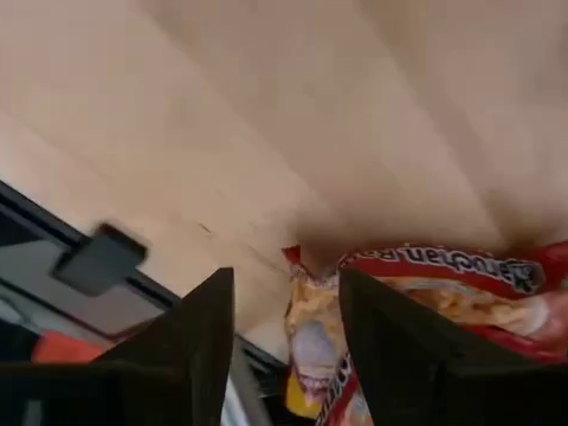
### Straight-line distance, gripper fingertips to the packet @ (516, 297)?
8.6 centimeters

